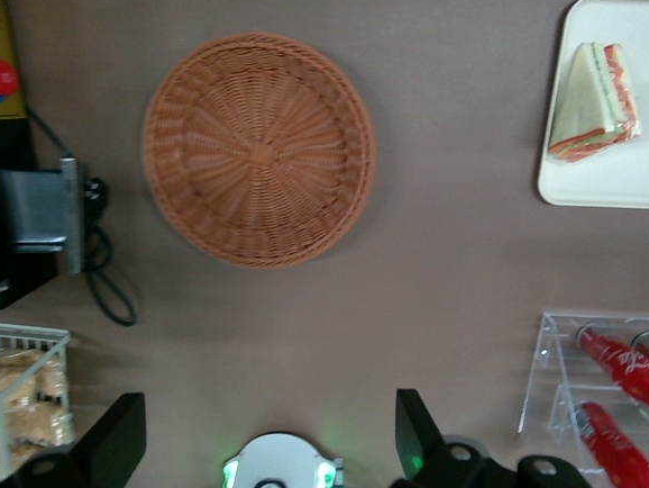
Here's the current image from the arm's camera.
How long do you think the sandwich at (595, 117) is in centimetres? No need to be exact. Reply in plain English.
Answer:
Around 14 cm, longest side.
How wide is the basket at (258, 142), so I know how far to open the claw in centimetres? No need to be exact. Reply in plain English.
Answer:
Around 29 cm across.
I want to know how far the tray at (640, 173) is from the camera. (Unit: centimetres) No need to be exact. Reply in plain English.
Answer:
Close to 60 cm.
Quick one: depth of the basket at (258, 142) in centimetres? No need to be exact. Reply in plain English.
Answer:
58 cm from the camera.
